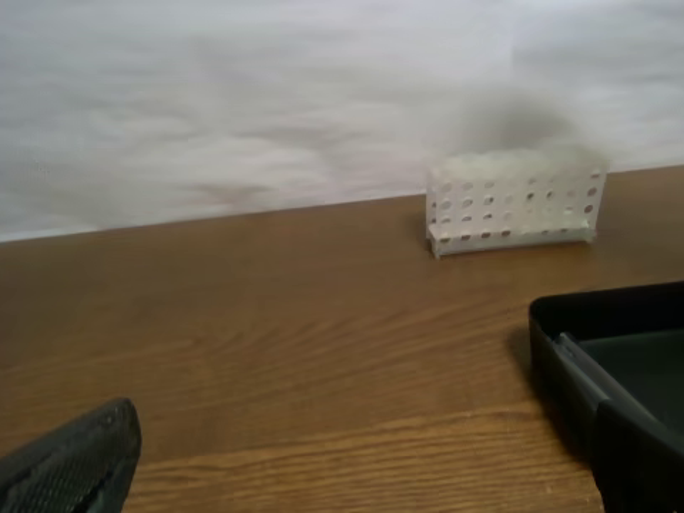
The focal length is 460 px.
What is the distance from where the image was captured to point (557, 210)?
1.562ft

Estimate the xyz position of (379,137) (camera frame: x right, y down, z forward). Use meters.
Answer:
(0.050, -0.156, 0.603)

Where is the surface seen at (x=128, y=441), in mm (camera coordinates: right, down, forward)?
(-44, 38, 96)

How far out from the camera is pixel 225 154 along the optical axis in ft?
1.958

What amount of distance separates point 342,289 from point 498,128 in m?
0.333

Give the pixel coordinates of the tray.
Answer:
(563, 342)

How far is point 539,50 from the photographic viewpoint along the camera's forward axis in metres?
0.566

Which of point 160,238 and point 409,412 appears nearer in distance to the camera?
point 409,412

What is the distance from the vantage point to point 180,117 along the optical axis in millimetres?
569

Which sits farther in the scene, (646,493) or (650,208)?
(650,208)

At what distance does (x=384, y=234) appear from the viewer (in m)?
0.549

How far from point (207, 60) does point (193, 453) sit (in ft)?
1.412

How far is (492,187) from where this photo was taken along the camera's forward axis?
0.460 metres

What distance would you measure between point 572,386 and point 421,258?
0.780 ft

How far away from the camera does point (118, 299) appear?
1.544 feet

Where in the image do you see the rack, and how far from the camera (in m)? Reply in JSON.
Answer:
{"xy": [516, 203], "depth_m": 0.469}

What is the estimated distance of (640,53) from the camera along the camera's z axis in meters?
0.580

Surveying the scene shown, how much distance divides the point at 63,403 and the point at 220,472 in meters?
0.149

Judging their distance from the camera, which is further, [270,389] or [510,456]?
[270,389]
